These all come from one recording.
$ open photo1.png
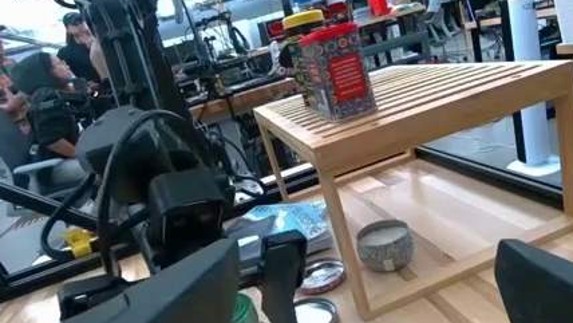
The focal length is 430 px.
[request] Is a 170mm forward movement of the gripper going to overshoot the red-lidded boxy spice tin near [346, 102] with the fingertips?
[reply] No
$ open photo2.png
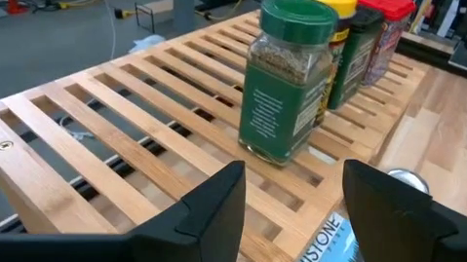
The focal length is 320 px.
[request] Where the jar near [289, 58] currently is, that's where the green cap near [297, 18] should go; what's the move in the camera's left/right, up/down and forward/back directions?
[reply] Left by 4mm / down by 19mm / forward by 11mm
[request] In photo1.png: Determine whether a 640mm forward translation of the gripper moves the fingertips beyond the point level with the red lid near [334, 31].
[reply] Yes
